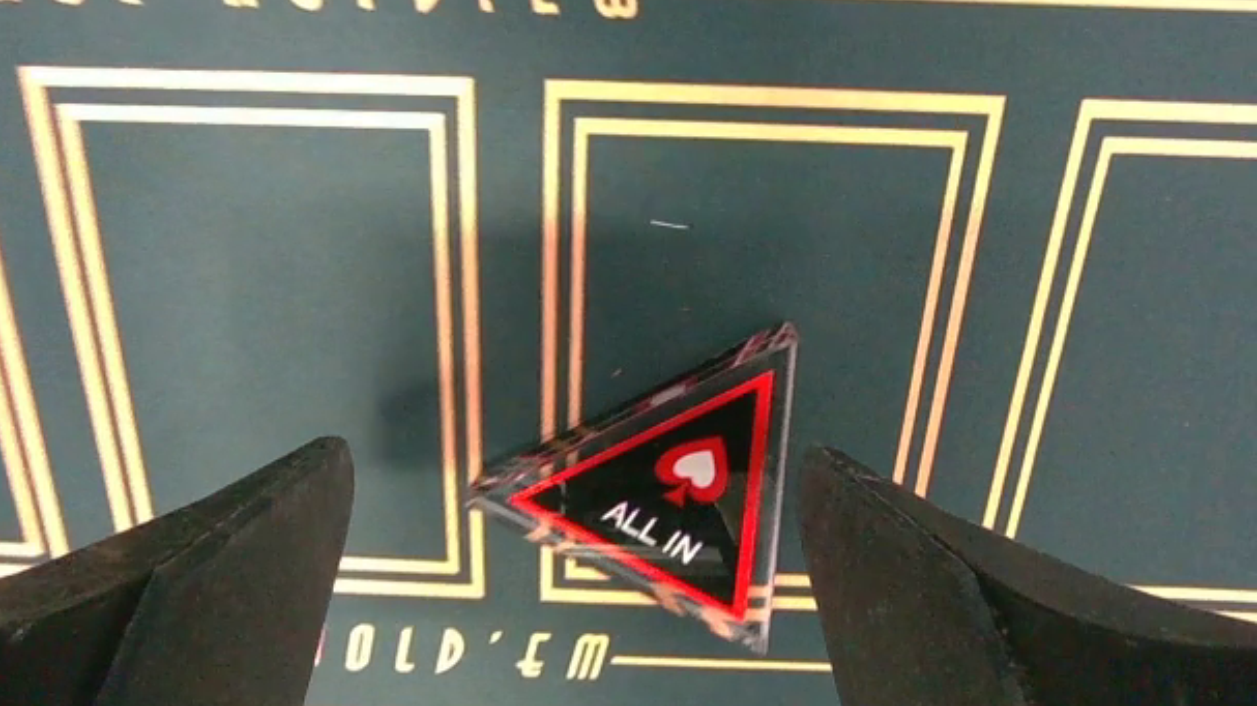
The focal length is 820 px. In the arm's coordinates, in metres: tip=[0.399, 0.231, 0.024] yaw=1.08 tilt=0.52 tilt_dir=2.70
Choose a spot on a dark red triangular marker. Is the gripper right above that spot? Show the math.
Dark red triangular marker: pixel (667, 495)
Where the gripper would land: (576, 439)
Gap right in the picture ≈ 0.018 m
Gap up in the picture ≈ -0.012 m
Picture right, in the arm's axes = (cos(yaw), sin(yaw)) = (cos(1.08), sin(1.08)) = (0.471, 0.882)
Picture up, in the arm's axes = (-sin(yaw), cos(yaw)) = (-0.882, 0.471)
Move = gap right · picture right + gap up · picture up = 0.018 · (0.471, 0.882) + (-0.012) · (-0.882, 0.471) = (0.019, 0.010) m
Target = tip + move = (0.399, 0.231) + (0.019, 0.010) = (0.418, 0.241) m
Distance to move = √(0.019² + 0.010²) = 0.021 m
Lined up (within 0.02 m)? 0.021 ≥ 0.02, so no
